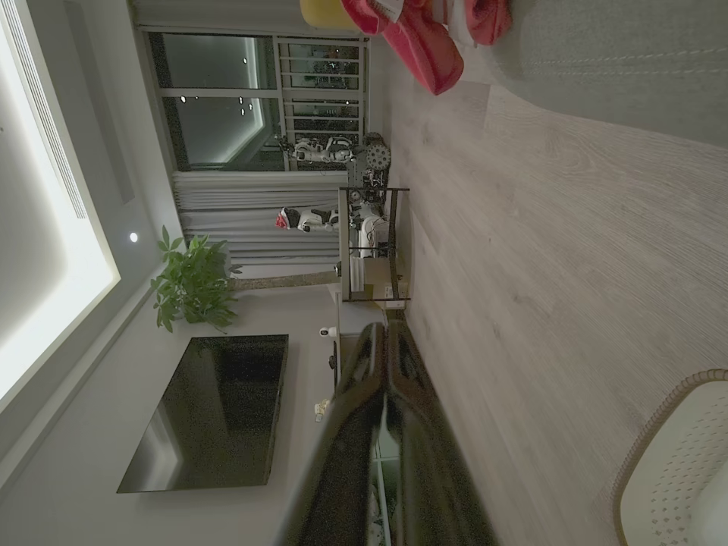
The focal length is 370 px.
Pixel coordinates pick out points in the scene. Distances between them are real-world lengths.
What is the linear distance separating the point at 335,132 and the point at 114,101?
2.081 meters

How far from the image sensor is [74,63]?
326.7cm

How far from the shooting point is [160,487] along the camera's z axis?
2.109m

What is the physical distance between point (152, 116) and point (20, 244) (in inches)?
65.29

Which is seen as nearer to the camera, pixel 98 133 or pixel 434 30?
pixel 434 30

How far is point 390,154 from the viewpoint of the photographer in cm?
329.9

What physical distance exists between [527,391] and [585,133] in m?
0.657

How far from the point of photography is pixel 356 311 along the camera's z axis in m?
2.685

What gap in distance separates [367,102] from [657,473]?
392.1 centimetres

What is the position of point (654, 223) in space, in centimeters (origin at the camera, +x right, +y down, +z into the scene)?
(45.8, -7.8, 57.3)

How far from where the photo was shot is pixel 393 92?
3.018 metres

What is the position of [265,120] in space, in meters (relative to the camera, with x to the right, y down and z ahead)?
(-1.017, -1.583, 4.013)

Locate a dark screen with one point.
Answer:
[218,410]

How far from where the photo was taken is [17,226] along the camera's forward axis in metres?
2.821

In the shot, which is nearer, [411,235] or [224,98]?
[411,235]

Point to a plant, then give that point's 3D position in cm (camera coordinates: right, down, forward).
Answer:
[195, 280], at (-161.0, 7.3, 372.7)

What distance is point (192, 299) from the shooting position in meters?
3.589

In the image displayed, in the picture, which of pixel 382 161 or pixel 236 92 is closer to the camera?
pixel 382 161

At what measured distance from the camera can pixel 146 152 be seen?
3.874 m
